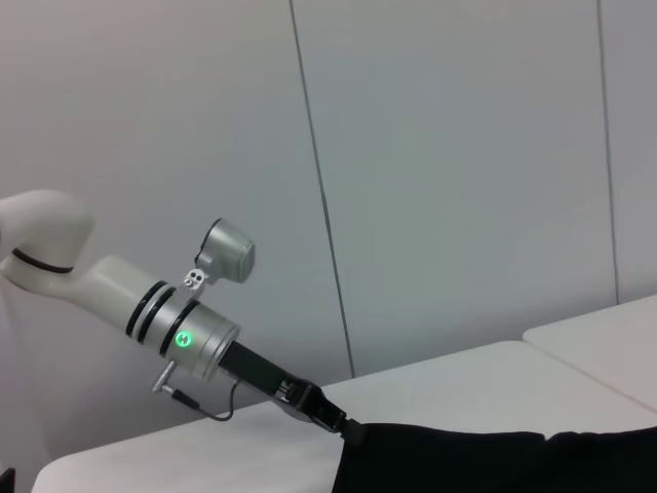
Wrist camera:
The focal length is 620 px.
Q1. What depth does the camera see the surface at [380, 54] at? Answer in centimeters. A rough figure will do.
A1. 77

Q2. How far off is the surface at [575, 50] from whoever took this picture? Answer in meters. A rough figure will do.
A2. 0.81

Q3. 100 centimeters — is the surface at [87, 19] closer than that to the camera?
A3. Yes.

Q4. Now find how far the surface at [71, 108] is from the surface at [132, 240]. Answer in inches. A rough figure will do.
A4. 7

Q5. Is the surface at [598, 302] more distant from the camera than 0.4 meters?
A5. Yes.

